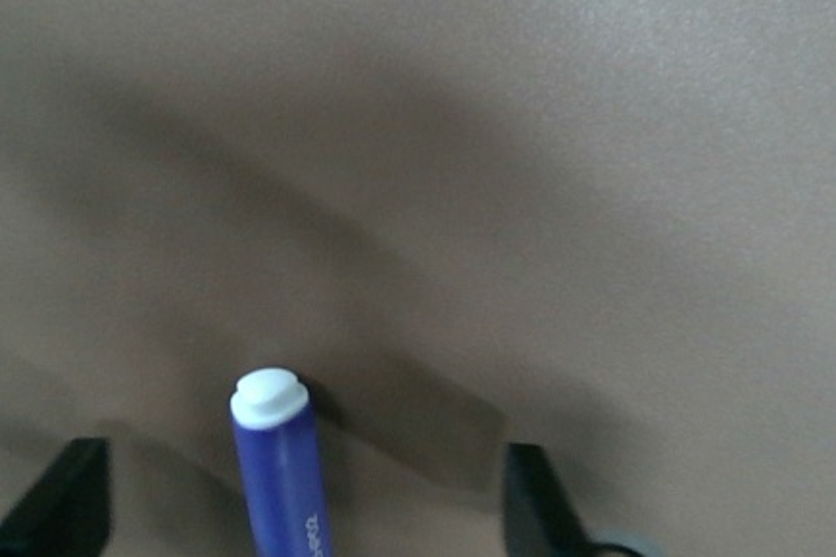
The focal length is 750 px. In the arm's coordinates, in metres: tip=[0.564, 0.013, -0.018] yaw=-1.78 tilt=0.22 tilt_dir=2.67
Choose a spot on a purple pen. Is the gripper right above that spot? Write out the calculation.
Purple pen: pixel (273, 411)
Spot straight below the gripper: (307, 466)
Error right in the picture ≈ -0.002 m
Error up in the picture ≈ 0.029 m
Picture right, in the arm's axes = (cos(yaw), sin(yaw)) = (cos(-1.78), sin(-1.78)) = (-0.208, -0.978)
Picture up, in the arm's axes = (-sin(yaw), cos(yaw)) = (0.978, -0.208)
Move = error right × picture right + error up × picture up = -0.002 × (-0.208, -0.978) + 0.029 × (0.978, -0.208) = (0.029, -0.004) m
Goal = tip + move = (0.564, 0.013) + (0.029, -0.004) = (0.593, 0.009) m
Length of the move = √(0.029² + (-0.004)²) = 0.029 m
Lined up (within 0.02 m)? 0.029 ≥ 0.02, so no
